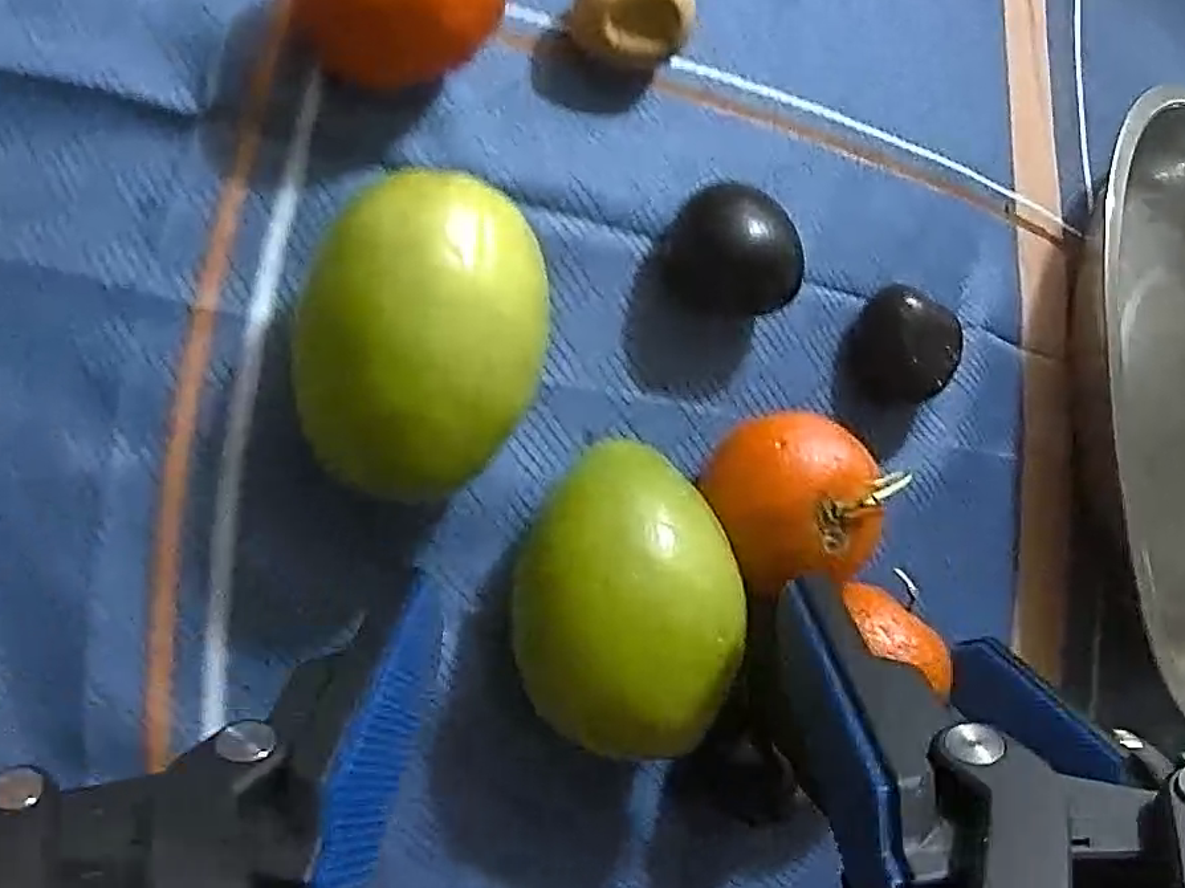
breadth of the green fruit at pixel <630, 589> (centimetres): 3.9
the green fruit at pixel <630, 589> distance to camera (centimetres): 11.9
